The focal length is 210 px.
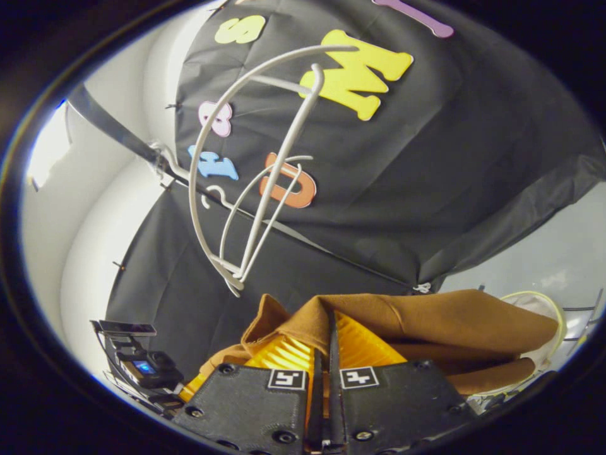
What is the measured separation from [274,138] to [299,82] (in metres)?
0.285

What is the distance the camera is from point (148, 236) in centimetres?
105.5

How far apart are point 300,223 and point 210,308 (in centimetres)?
94.3

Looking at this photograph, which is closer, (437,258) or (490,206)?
(490,206)

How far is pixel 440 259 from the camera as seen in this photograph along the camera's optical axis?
113.9 centimetres

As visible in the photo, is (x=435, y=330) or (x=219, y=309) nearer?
(x=435, y=330)

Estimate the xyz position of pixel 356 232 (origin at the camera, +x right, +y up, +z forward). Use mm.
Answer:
(303, -30, 1106)

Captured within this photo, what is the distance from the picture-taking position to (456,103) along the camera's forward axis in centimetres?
40.6

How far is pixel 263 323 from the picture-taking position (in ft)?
0.375

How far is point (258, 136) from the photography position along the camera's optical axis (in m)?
0.764

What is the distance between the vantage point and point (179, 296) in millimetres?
1201

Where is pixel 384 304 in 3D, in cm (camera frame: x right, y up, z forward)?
(6.0, -6.6, 13.3)

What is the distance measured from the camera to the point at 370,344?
0.276ft

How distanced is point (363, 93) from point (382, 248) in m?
1.013

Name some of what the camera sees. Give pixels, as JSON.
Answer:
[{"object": "hangers", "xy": [244, 189]}]

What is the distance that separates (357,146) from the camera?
675 millimetres

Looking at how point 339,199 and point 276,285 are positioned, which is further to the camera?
point 276,285

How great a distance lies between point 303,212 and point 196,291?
39.44 inches
